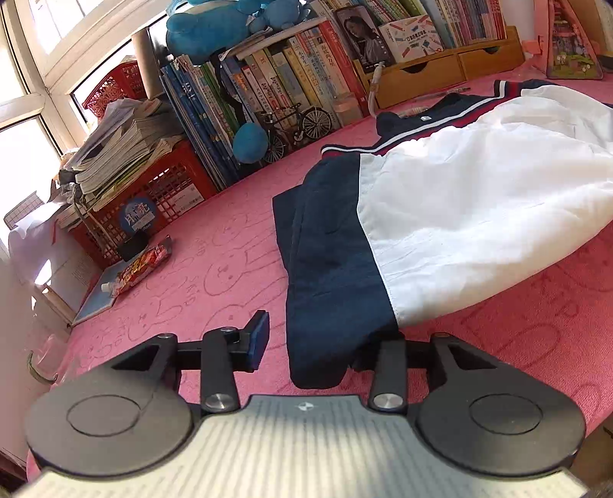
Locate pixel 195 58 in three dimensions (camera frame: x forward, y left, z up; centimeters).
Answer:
(44.6, 22.0, 37.8)

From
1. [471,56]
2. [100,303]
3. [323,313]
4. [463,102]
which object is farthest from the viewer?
[471,56]

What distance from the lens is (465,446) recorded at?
38 millimetres

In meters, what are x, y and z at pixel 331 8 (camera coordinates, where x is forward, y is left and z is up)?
(0.459, -0.055, 0.523)

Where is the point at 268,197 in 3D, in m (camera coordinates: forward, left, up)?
(0.421, 0.055, 0.076)

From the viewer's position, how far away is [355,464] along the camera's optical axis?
39 mm

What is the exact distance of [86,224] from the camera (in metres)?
0.479

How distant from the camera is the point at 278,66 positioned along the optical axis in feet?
1.683

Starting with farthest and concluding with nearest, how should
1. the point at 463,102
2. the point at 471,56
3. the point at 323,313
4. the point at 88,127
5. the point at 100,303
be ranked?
the point at 88,127 → the point at 471,56 → the point at 100,303 → the point at 463,102 → the point at 323,313

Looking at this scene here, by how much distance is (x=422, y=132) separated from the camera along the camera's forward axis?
0.292 meters

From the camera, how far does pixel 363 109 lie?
1.742ft

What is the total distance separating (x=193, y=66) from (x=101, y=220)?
37.9cm

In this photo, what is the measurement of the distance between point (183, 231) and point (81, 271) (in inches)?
12.37

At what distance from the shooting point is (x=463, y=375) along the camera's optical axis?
0.063 meters

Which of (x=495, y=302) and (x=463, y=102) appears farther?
(x=463, y=102)

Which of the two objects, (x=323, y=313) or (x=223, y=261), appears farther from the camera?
(x=223, y=261)

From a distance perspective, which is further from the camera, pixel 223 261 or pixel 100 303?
pixel 100 303

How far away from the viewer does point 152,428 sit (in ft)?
0.145

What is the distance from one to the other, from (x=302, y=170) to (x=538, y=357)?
409 mm

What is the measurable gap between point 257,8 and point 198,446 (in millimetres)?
661

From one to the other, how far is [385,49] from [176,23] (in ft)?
1.409

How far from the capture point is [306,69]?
0.508 metres

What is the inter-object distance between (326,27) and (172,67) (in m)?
0.303
